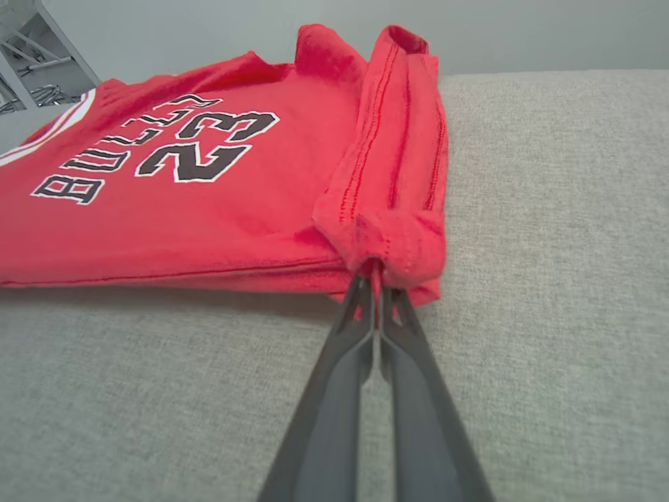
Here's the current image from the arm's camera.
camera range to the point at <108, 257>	17.0 cm
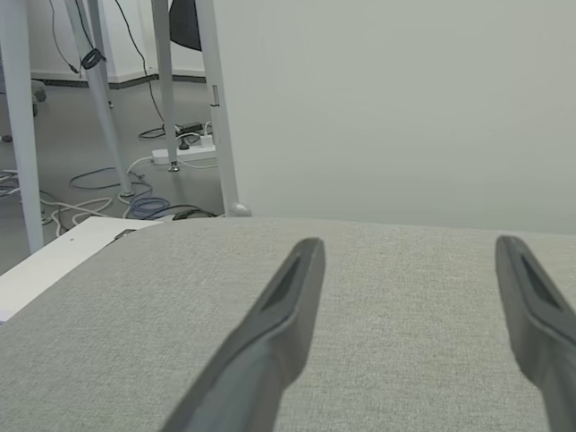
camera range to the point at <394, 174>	72.2 cm
